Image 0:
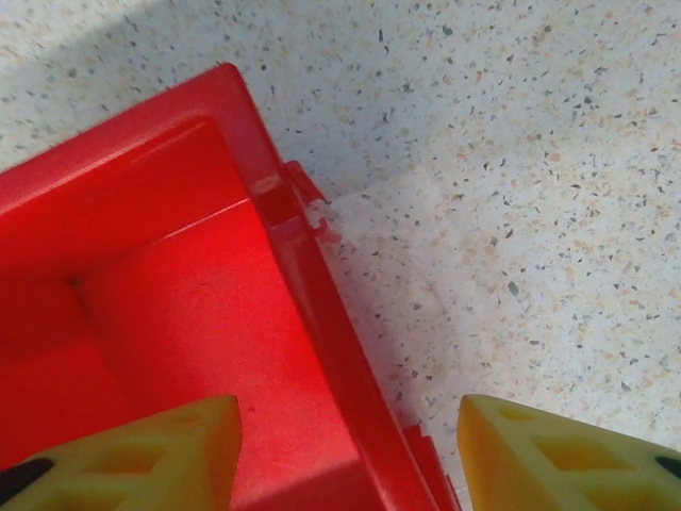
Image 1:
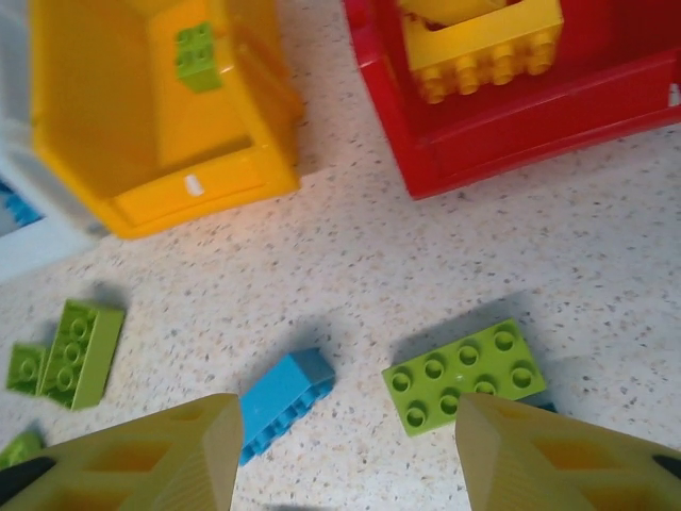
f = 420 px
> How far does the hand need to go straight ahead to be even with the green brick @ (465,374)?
Something like 2.8 in.
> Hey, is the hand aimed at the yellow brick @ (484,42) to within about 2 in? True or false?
False
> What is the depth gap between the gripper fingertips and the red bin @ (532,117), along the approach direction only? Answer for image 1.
3.9 in from the fingertips.
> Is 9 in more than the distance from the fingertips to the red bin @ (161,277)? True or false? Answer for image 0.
True
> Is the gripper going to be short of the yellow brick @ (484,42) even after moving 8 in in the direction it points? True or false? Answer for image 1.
False
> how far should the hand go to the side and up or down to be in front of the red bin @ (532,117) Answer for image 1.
2.8 in right and 2.0 in up in the end effector's frame.
